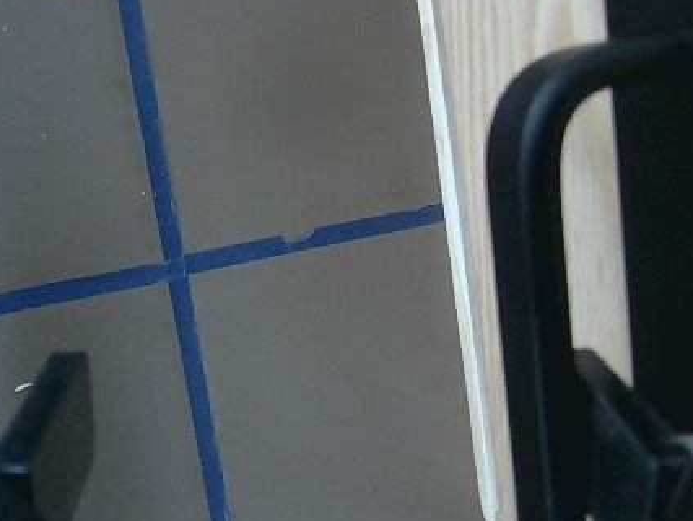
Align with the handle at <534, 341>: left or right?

right

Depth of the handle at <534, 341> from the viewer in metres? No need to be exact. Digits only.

0.13

